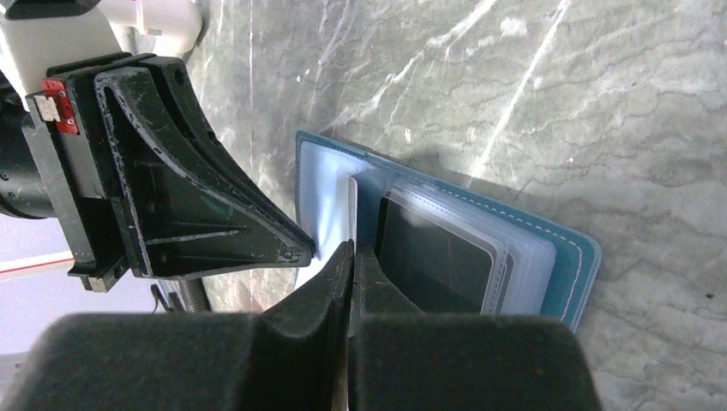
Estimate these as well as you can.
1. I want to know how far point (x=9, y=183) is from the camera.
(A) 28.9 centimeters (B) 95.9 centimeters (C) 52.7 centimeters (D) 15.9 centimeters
(D) 15.9 centimeters
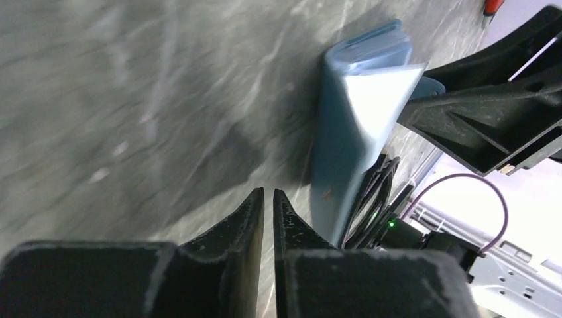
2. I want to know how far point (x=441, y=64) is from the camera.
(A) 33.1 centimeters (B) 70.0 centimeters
(A) 33.1 centimeters
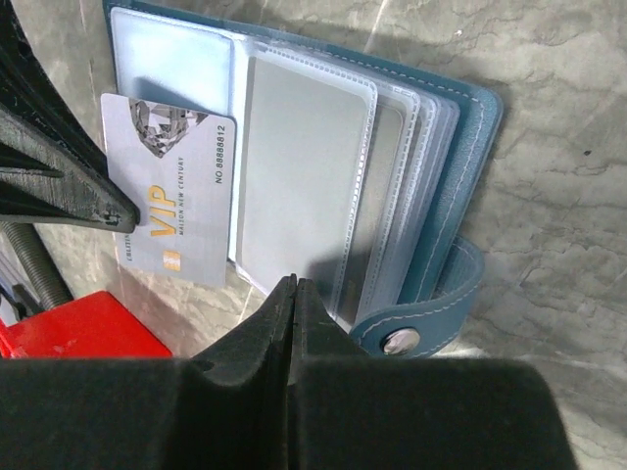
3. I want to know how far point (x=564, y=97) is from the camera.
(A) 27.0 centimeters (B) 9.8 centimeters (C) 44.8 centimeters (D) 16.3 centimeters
(B) 9.8 centimeters
